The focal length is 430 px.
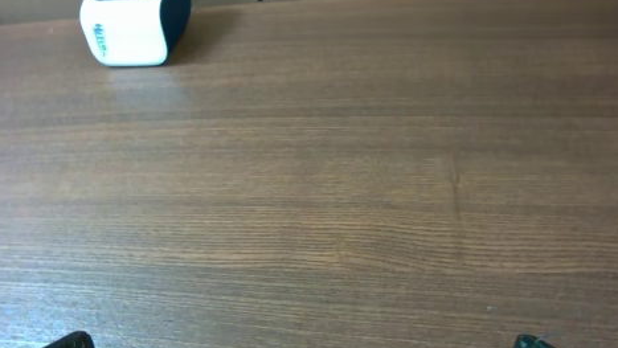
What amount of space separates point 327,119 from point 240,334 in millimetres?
195

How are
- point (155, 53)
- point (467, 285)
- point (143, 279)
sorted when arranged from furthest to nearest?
point (155, 53) → point (143, 279) → point (467, 285)

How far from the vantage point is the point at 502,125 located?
339mm

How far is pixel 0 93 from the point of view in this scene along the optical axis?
18.18 inches

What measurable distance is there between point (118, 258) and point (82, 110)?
7.92 inches

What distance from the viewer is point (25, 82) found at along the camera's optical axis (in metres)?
0.472

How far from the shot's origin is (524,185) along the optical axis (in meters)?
0.294

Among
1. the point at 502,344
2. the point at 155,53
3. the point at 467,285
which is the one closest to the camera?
the point at 502,344

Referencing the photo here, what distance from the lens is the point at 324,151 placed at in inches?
13.36

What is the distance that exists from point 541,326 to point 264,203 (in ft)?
0.615

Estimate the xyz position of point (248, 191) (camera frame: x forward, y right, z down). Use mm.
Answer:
(318, -45, 13)

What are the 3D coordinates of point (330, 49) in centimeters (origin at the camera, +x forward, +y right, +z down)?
(44.8, 2.2, -12.7)

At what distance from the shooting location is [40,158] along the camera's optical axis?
37.4 cm

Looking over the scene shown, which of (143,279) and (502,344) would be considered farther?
(143,279)

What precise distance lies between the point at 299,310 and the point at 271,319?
0.017 meters

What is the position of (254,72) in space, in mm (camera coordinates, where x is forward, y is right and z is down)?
(433, -54, -101)

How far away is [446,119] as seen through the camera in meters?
0.351

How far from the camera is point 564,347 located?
8.51 inches

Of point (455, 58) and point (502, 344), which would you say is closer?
point (502, 344)

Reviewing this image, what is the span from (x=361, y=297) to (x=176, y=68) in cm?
32.5

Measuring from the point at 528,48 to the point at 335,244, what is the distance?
0.283 m

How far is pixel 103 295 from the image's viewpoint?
10.50 inches

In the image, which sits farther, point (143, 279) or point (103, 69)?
point (103, 69)
